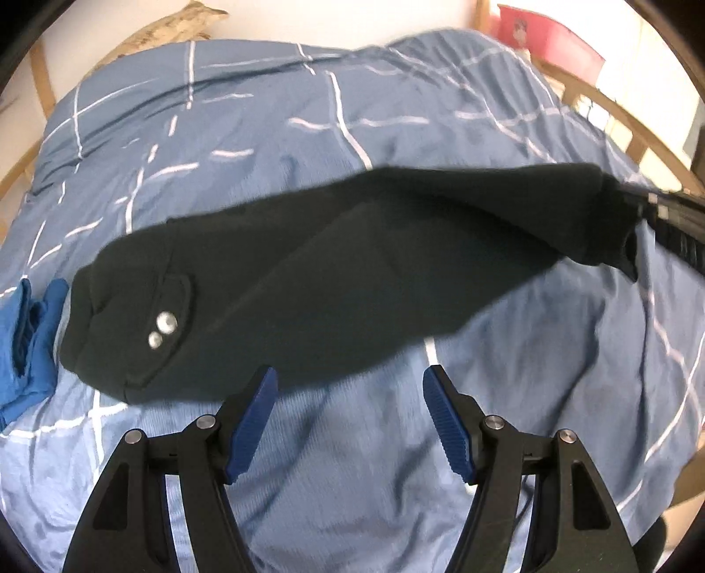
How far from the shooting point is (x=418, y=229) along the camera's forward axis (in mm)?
204

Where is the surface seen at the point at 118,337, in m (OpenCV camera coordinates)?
(-0.183, 0.030, 0.156)

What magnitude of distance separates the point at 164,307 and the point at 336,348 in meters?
0.133

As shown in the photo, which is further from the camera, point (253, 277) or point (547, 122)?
point (547, 122)

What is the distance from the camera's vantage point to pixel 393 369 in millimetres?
173

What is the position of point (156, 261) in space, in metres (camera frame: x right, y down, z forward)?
(-0.164, -0.033, 0.186)

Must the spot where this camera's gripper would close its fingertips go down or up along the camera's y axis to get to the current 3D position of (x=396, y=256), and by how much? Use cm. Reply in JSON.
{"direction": "up", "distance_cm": 6.6}

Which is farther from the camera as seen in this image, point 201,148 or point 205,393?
point 201,148

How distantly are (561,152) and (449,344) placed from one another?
19.19 inches

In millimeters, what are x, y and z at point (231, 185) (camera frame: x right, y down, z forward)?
(-133, -128, 266)

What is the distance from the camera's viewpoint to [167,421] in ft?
0.492

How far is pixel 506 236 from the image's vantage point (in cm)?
20.8

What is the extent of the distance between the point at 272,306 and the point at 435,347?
11.3 centimetres

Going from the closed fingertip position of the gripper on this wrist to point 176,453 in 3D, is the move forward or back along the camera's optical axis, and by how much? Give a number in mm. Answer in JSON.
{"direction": "back", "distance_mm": 71}

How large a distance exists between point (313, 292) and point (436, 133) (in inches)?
13.16

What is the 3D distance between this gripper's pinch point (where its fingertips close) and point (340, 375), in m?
0.038

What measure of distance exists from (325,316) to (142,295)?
15.5 centimetres

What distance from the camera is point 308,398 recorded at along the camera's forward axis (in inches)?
6.53

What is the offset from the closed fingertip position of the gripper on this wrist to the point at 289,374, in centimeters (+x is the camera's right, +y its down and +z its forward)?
(-3.6, 1.0, 2.7)

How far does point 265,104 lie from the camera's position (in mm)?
337

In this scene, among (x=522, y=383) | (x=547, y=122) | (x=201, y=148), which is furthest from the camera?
(x=547, y=122)

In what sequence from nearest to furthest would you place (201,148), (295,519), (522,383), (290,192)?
(295,519)
(522,383)
(290,192)
(201,148)

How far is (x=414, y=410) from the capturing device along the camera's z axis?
0.525 feet

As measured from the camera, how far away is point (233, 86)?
1.475ft

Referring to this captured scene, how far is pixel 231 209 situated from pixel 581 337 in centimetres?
34.4

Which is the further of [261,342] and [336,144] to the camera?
[336,144]

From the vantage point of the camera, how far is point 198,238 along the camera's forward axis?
20.8 centimetres
